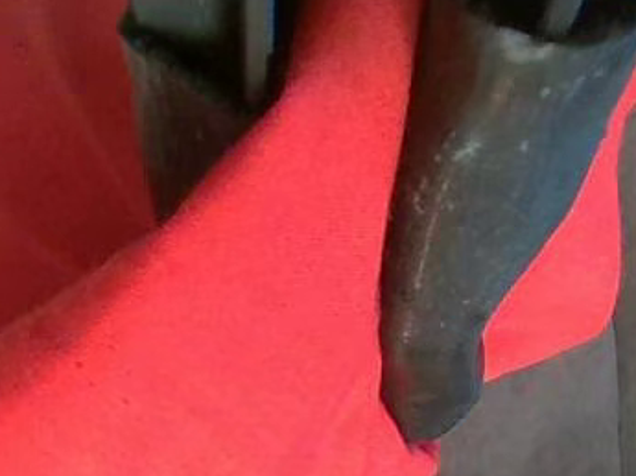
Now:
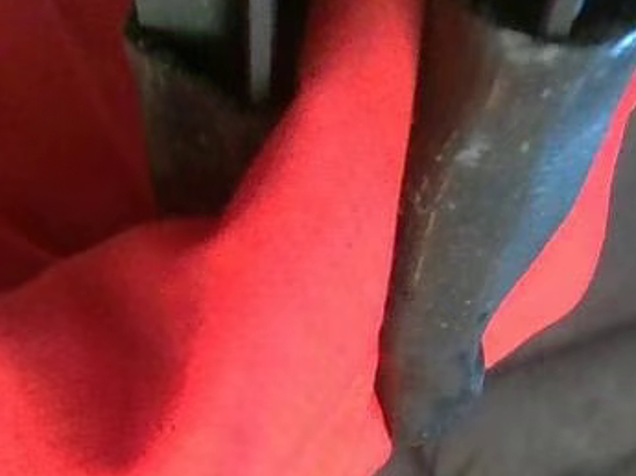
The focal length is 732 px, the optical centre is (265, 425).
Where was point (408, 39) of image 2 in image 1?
moved
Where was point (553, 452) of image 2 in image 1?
out of view
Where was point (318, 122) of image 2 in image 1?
moved
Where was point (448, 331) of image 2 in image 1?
on the gripper
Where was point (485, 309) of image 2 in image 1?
on the gripper
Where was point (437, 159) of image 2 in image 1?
on the gripper
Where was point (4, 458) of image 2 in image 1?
out of view
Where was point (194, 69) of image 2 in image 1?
on the gripper
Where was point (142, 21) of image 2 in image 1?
on the gripper
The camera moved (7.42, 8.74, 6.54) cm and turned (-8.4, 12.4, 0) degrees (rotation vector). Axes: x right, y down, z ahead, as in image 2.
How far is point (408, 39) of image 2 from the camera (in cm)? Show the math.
Match in image 1: it moved, so can't triangulate
Depth by eye ~ 5.2 cm
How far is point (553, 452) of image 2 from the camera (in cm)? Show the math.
Match in image 1: out of view, so can't triangulate
Depth by eye ~ 69.5 cm
